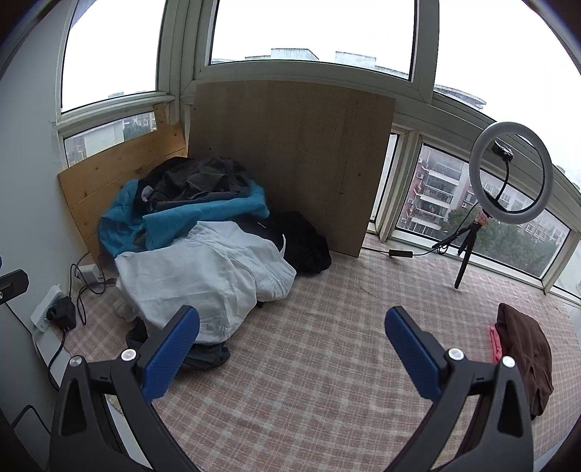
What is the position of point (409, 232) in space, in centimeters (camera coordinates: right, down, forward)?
(37.3, -3.2, 64.3)

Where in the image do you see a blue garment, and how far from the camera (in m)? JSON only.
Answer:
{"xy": [203, 214], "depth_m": 0.373}

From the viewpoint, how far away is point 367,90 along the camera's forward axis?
1.346ft

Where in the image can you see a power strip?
(44, 307)

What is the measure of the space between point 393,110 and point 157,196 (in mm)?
600

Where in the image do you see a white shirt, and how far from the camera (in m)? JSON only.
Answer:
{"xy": [211, 280], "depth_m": 0.301}

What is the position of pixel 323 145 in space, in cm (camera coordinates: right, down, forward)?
(7.3, -21.9, 47.4)

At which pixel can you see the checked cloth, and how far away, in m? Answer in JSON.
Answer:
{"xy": [327, 363], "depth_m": 0.324}

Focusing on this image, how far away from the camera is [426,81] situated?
0.350 meters

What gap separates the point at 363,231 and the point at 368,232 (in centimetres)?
14.0

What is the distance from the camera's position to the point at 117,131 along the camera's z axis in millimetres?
414

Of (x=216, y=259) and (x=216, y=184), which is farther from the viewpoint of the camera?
(x=216, y=184)

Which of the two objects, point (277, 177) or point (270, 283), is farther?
point (277, 177)

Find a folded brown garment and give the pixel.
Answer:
[527, 352]

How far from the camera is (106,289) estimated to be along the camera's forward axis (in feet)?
1.209

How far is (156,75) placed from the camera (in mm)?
460

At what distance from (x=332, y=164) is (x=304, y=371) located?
42.6 centimetres

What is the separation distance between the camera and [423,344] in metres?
0.072

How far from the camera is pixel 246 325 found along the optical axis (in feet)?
1.216

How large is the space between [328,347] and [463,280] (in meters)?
0.479

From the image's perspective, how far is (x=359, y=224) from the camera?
20.51 inches

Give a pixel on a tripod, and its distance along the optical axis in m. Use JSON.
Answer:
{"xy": [464, 257], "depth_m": 0.465}

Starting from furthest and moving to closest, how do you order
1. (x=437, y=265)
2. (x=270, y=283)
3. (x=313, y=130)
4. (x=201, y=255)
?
1. (x=437, y=265)
2. (x=313, y=130)
3. (x=270, y=283)
4. (x=201, y=255)
